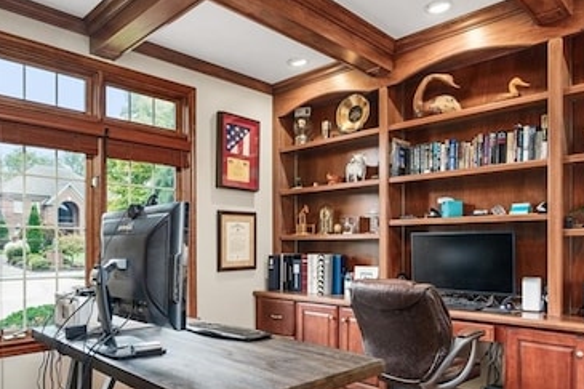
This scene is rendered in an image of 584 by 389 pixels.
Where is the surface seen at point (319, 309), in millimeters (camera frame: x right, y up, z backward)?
(211, -914, -3618)

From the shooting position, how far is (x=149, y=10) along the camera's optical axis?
2.70m

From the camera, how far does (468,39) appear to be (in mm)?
3249

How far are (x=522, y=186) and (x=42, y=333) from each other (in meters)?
3.04

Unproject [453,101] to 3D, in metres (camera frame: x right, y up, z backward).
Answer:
(1.14, 0.64, -3.42)

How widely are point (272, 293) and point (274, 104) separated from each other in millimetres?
1779

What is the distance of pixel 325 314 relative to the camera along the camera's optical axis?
3570 millimetres

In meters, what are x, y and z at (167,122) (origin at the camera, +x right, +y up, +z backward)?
(-0.99, 0.56, -3.72)

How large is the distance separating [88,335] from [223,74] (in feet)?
8.64

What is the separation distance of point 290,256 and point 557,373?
2.26m

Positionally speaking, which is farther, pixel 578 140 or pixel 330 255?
pixel 330 255

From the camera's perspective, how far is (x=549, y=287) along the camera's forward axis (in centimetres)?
278

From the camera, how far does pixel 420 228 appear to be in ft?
12.1

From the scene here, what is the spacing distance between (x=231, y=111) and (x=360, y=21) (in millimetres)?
1376

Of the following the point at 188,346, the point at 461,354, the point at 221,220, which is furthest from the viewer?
the point at 221,220

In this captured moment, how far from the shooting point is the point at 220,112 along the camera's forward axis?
399 centimetres

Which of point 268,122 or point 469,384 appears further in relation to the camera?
point 268,122

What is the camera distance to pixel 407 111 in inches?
151

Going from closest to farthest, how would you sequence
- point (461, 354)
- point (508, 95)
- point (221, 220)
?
point (461, 354) → point (508, 95) → point (221, 220)

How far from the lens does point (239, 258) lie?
4.05m

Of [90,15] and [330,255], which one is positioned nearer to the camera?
[90,15]

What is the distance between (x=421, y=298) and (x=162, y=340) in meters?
1.29

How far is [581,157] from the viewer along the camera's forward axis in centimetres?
276
